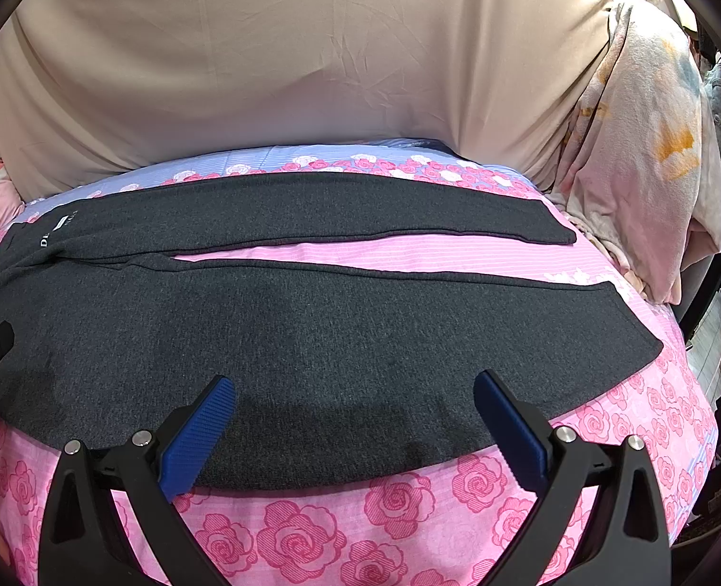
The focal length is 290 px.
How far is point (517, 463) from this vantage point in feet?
0.23

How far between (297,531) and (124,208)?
399mm

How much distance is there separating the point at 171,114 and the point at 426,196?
418 mm

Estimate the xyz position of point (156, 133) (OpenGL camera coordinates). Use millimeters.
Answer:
(-347, 273, -354)

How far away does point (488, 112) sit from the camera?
0.41 meters

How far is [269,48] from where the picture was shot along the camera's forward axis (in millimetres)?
288

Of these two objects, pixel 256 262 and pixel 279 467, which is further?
pixel 256 262

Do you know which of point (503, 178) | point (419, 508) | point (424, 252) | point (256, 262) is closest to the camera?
point (419, 508)

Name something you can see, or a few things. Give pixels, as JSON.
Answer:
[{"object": "pale bundled quilt", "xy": [638, 145]}]

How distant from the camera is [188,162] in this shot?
0.41 m

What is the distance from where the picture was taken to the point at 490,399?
3.84 inches

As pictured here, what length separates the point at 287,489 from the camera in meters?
0.11

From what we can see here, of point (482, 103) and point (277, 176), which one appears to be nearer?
point (277, 176)

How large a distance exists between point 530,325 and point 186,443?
0.23 m

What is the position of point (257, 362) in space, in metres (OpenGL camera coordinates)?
(-0.060, -0.041, -0.161)

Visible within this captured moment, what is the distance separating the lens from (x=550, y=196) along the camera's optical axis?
513 millimetres

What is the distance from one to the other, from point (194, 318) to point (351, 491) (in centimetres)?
14.7

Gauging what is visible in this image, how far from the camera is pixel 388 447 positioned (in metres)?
0.13
